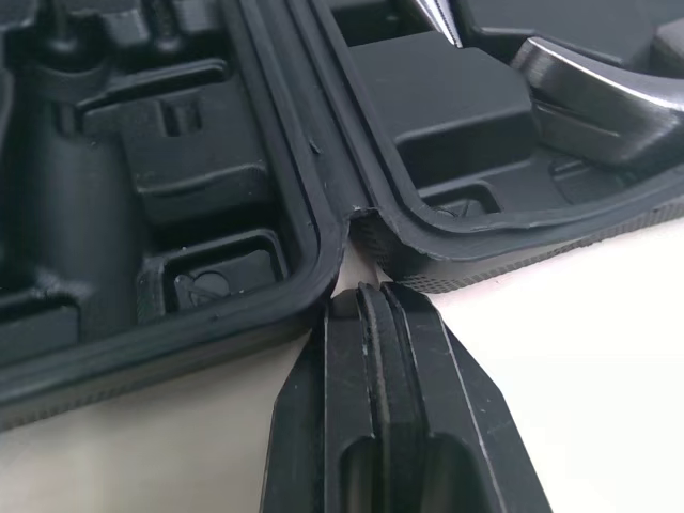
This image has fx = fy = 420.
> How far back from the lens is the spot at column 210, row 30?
11.4 cm.
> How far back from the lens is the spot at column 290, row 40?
11.1 cm.
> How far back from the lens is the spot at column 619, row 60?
11.2 cm.
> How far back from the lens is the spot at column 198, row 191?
9.4 cm.
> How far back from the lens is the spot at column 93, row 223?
9.6 cm.
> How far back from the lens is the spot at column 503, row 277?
10.4 cm.
